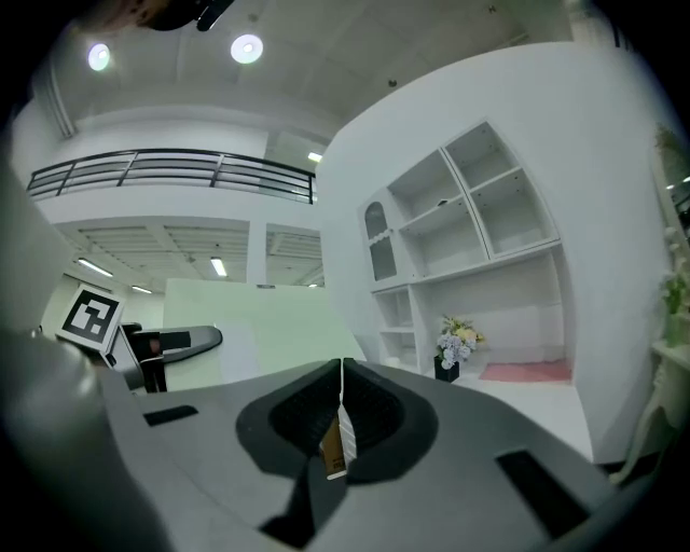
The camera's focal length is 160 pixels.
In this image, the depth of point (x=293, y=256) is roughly 3.43 m.
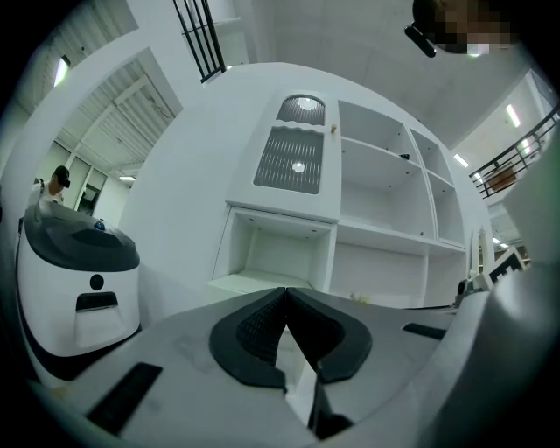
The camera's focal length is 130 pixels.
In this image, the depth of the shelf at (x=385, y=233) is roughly 0.31 m.
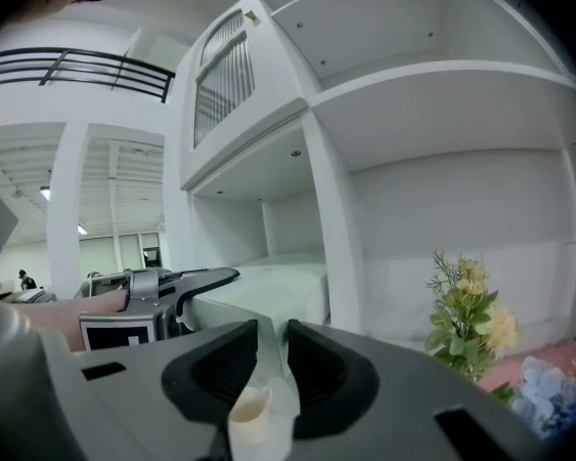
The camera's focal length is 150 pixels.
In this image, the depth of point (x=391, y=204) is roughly 0.31 m.
